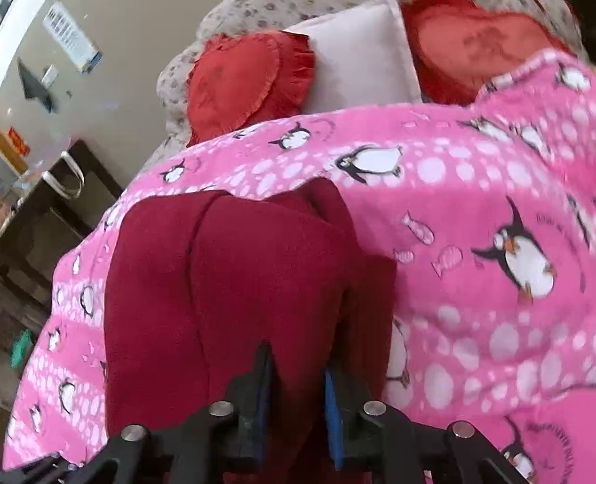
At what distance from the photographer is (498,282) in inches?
5.12

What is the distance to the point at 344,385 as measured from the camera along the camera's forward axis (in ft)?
0.27

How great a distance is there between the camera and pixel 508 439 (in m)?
0.10

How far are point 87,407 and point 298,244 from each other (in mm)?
330

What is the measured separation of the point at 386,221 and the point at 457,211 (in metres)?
0.04

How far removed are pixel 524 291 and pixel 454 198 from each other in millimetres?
69

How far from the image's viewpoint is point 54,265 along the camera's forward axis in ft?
5.72

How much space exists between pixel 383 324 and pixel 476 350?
6.1 centimetres

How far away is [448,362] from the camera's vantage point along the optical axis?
0.424ft

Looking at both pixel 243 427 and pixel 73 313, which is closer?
pixel 243 427

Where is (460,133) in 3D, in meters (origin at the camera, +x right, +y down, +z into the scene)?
(0.130, -0.091, 0.196)

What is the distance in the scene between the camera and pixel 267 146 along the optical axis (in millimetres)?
302

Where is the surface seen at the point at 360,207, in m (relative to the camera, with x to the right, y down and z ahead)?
(0.040, -0.023, 0.183)

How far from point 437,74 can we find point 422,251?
0.57m

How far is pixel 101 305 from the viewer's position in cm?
30.0

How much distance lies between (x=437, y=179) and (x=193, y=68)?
865 millimetres

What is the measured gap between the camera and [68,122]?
4.117ft

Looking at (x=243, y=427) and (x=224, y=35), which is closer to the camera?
(x=243, y=427)

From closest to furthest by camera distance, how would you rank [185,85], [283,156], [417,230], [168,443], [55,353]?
[168,443]
[417,230]
[283,156]
[55,353]
[185,85]

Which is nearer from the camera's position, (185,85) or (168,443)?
(168,443)

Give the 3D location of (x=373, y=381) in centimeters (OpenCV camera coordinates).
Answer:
(3.3, 5.9, 11.1)

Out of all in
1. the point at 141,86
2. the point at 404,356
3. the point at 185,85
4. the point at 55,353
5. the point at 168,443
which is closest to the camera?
the point at 168,443

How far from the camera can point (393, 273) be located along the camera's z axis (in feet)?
0.49
